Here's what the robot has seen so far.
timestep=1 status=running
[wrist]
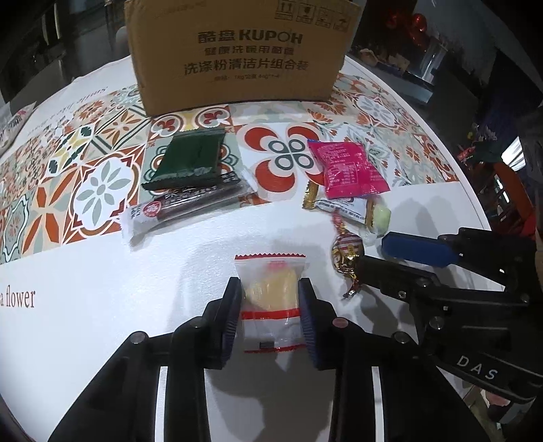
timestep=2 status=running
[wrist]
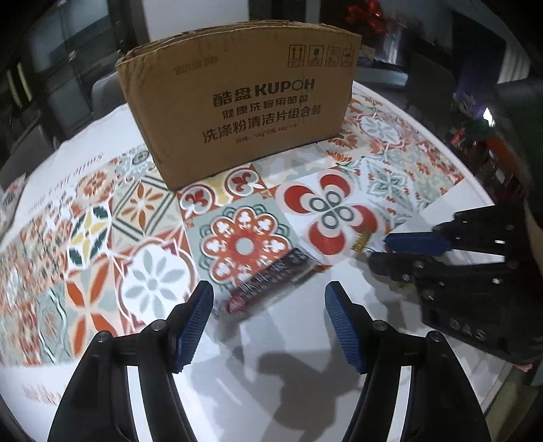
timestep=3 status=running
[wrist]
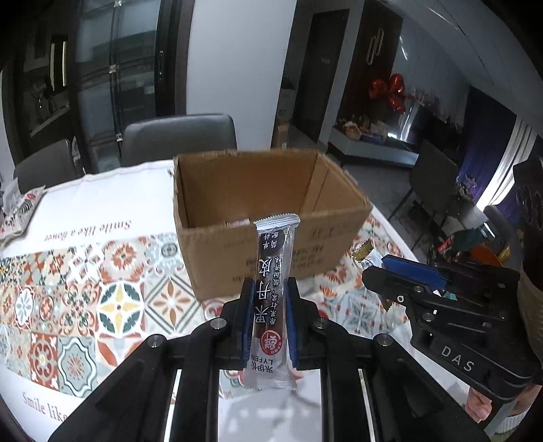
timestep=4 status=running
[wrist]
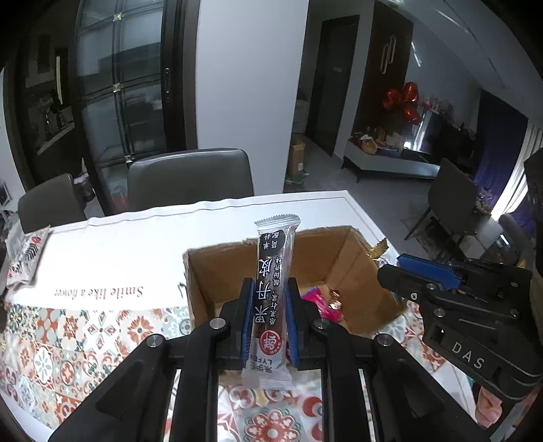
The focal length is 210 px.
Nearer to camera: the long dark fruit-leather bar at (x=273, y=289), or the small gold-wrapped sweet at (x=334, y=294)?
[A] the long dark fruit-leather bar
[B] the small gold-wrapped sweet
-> [A]
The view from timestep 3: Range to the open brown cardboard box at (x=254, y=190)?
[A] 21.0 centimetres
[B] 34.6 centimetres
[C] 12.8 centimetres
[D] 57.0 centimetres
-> [B]
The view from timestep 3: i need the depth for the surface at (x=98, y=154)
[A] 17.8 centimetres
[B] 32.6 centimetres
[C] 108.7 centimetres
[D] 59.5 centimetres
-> [C]
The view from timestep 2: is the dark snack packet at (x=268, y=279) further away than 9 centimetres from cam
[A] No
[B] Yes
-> [B]
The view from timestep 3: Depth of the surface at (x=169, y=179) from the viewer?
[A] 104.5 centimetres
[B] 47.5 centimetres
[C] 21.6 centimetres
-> [B]
